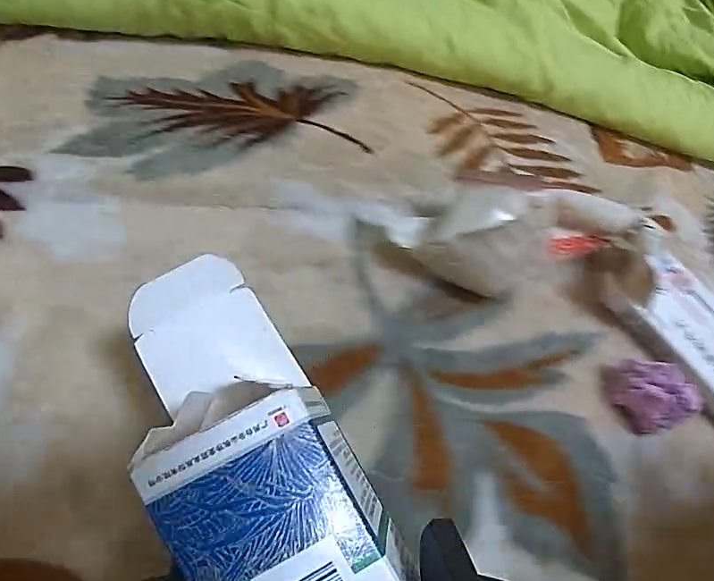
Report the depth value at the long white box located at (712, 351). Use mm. About 210 mm.
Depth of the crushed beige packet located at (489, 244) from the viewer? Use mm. About 186 mm.
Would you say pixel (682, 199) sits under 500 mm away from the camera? Yes.
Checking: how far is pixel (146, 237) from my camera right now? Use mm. About 191 mm.
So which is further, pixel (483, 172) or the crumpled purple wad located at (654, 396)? Pixel (483, 172).
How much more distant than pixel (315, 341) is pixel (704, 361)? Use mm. About 30 mm.
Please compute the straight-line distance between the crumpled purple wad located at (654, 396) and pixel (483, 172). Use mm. About 151 mm.
